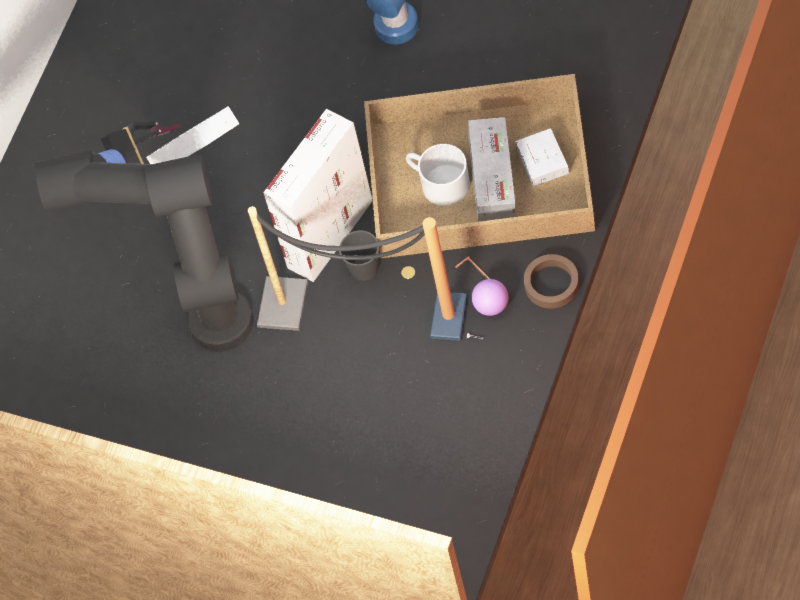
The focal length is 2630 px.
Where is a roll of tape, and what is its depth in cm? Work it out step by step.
Location: (548, 263)
Edge pixels: (524, 281), (578, 281)
Apparent span = 578 - 524 = 54 px
Actual span ~ 9.8 cm
Distance = focal length * actual span / apparent span = 2630 * 9.8 / 54 = 477.3 cm
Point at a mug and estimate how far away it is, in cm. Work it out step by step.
Location: (442, 174)
Edge pixels: (432, 147), (449, 205)
Apparent span = sqrt((449 - 432)**2 + (205 - 147)**2) = 60 px
Actual span ~ 11.4 cm
Distance = focal length * actual span / apparent span = 2630 * 11.4 / 60 = 499.7 cm
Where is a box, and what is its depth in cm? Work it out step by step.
Location: (542, 157)
Edge pixels: (523, 164), (560, 149)
Apparent span = sqrt((560 - 523)**2 + (164 - 149)**2) = 40 px
Actual span ~ 7.5 cm
Distance = focal length * actual span / apparent span = 2630 * 7.5 / 40 = 493.1 cm
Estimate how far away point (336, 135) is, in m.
4.700
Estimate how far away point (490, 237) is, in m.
4.860
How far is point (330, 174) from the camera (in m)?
4.728
